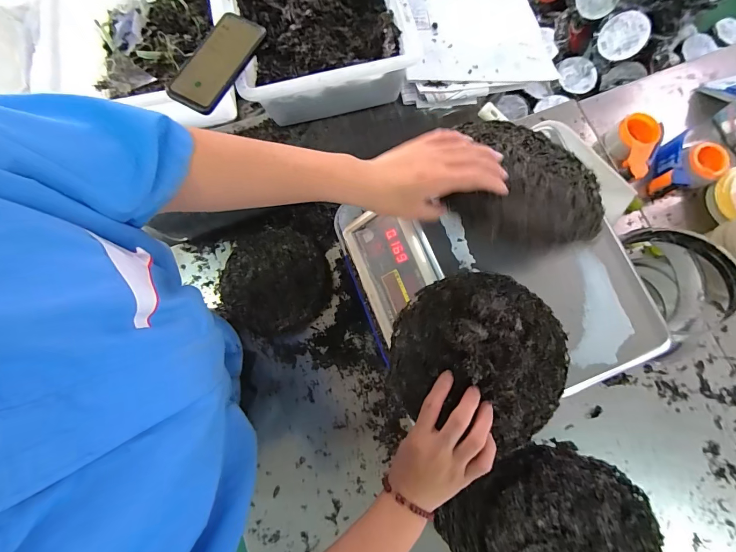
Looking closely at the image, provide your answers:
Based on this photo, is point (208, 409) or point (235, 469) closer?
point (208, 409)

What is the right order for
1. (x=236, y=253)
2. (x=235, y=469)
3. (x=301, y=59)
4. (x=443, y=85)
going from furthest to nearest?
(x=236, y=253) → (x=443, y=85) → (x=301, y=59) → (x=235, y=469)

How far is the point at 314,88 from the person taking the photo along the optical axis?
53.5cm

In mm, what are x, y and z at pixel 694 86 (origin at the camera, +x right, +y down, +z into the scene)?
(758, -440, 818)

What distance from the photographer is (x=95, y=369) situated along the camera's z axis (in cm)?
22.1

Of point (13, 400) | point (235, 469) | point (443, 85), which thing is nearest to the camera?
point (13, 400)

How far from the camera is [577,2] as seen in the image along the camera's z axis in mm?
1262

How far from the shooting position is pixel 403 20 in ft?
1.774

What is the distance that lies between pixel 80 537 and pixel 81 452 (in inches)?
1.71

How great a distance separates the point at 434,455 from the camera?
0.363 metres

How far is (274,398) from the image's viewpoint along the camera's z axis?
68.5 centimetres

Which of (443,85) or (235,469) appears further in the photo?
(443,85)

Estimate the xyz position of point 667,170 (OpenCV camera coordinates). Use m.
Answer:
(0.635, -0.224, 0.749)

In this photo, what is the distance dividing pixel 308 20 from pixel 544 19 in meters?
1.305

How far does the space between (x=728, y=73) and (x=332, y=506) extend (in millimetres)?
1266

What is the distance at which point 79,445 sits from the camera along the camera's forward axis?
0.205 meters

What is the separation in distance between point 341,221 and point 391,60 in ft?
0.832

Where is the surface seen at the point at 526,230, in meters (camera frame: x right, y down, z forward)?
(0.158, -0.045, 0.352)

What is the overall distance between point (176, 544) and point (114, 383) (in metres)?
0.114

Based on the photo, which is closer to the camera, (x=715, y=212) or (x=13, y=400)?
(x=13, y=400)

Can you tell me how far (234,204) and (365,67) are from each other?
0.306 meters

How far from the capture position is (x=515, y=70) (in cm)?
63.4

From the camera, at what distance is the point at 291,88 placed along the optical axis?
0.525m
